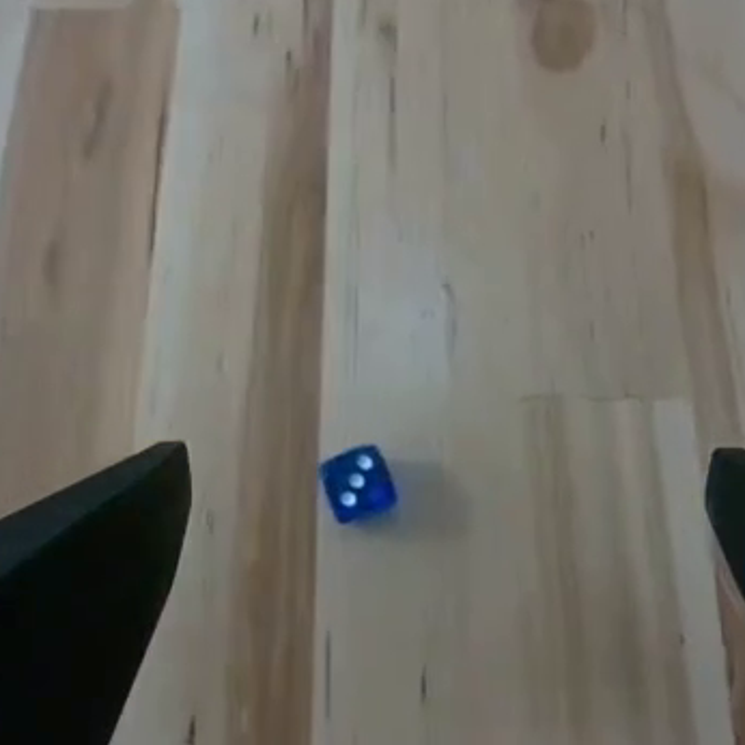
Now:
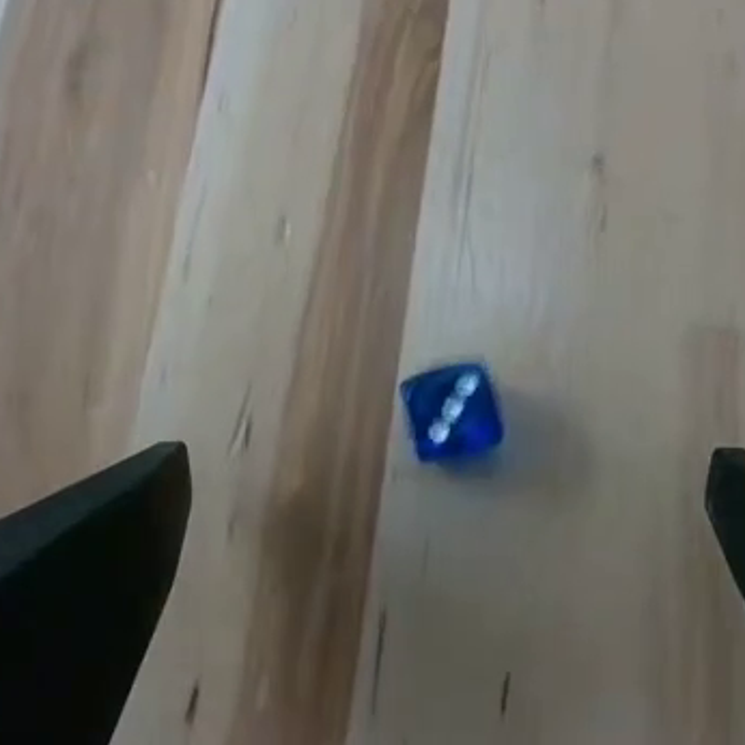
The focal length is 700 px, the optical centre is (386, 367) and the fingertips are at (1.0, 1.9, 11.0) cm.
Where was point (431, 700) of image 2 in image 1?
[371, 705]
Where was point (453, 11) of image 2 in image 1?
[331, 185]
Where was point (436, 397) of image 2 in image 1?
[344, 473]
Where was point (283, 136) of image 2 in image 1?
[215, 293]
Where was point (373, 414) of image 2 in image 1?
[303, 495]
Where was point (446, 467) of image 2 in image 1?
[359, 528]
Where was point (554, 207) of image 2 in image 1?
[419, 321]
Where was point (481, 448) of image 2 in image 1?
[382, 510]
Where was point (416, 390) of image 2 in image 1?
[330, 469]
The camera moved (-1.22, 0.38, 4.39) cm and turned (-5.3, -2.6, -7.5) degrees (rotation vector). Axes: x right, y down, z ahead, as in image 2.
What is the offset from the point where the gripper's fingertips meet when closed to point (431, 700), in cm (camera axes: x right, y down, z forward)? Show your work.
Match in image 1: (371, 705)
Lens distortion: small
With the camera's turn undone = (371, 705) rotated by (5.3, 2.6, 7.5) degrees = (365, 626)
Shift in y = 626 - 700 = -74 px
Pixels from centre = 626 - 367 = 259 px
Depth = (focal length * move down - pixels from centre * move ahead) / shift = (700 * 0.38 - 259 * 4.39) / (-74) = (266 - 1137.01) / (-74) = -871.01 / (-74) = 11.8 cm
Right of the camera = (x - centre x) * depth / focal length = (431 - 386) * 11.8 / 700 = 0.8 cm
Down from the camera = (y - centre y) * depth / focal length = (700 - 367) * 11.8 / 700 = 5.6 cm
Offset = (right, down, depth) - fingertips = (0.8, 5.6, 11.8) - (1.0, 1.9, 11.0) = (-0.2, 3.7, 0.8) cm
If I closed now, would that point be between the fingertips? no
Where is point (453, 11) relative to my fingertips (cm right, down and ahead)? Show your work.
Match in image 1: (331, 185)
Lens distortion: small
With the camera's turn undone = (331, 185) rotated by (5.3, 2.6, 7.5) degrees = (391, 111)
Shift in y = 111 - 11 = 100 px
Pixels from centre = 111 - 367 = -256 px
Depth = (focal length * move down - pixels from centre * move ahead) / shift = (700 * 0.38 - (-256) * 4.39) / 100 = (266 - (-1123.84)) / 100 = 1389.84 / 100 = 13.9 cm
Right of the camera = (x - centre x) * depth / focal length = (453 - 386) * 13.9 / 700 = 1.3 cm
Down from the camera = (y - centre y) * depth / focal length = (11 - 367) * 13.9 / 700 = -7.1 cm
Offset = (right, down, depth) - fingertips = (1.3, -7.1, 13.9) - (1.0, 1.9, 11.0) = (0.3, -9.0, 2.9) cm
If I closed now, would that point be between the fingertips? no
